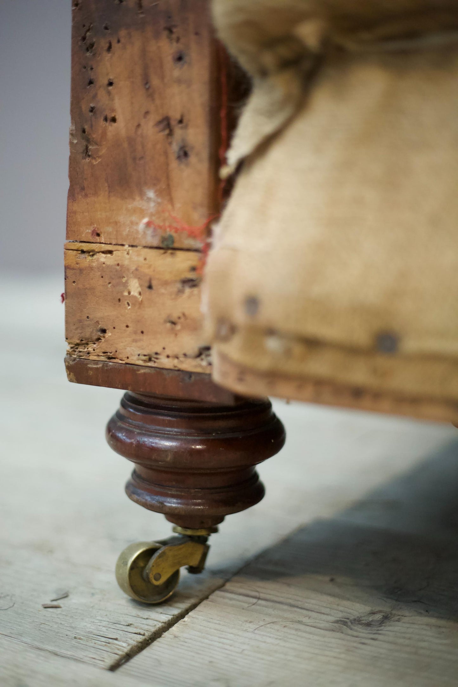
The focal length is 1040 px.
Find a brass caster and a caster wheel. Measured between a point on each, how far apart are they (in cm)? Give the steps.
Brass caster: pixel (160, 565), depth: about 43.1 cm
Caster wheel: pixel (138, 575), depth: about 43.5 cm
Offset across the image: about 1.1 cm
Depth offset = 43.5 - 43.1 = 0.4 cm
Straight-line distance = sqrt(offset across the image^2 + depth offset^2) = sqrt(1.1^2 + 0.4^2) = 1.2 cm
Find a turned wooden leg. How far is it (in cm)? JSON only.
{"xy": [189, 477], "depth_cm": 42.4}
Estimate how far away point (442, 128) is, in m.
0.300
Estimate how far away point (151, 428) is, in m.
0.423
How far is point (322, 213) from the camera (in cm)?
30.6
